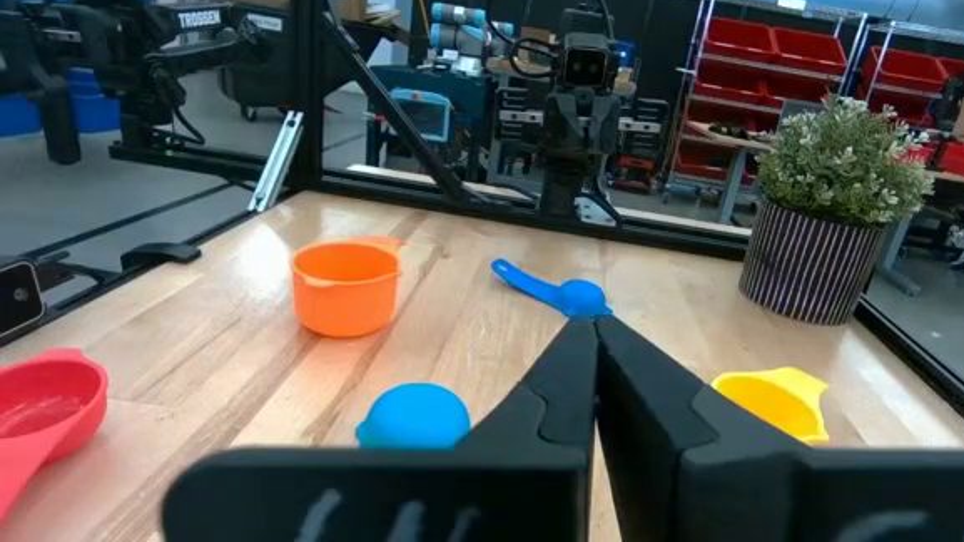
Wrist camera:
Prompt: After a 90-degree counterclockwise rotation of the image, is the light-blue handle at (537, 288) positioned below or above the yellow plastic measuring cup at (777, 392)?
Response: below

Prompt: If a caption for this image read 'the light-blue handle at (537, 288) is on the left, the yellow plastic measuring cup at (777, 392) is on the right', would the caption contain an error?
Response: no

